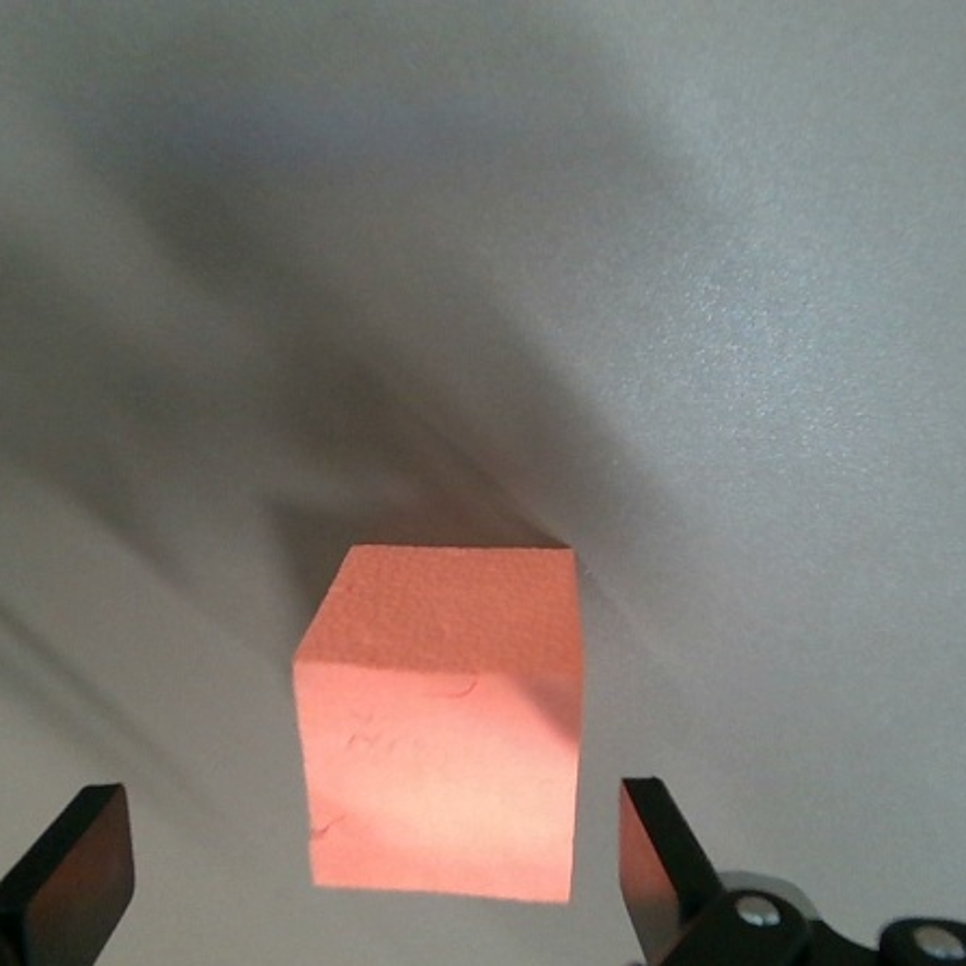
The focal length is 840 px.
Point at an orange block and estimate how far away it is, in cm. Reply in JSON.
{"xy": [439, 653], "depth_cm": 17.7}
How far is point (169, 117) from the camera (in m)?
0.197
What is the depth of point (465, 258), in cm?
19.9
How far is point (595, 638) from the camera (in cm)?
22.7
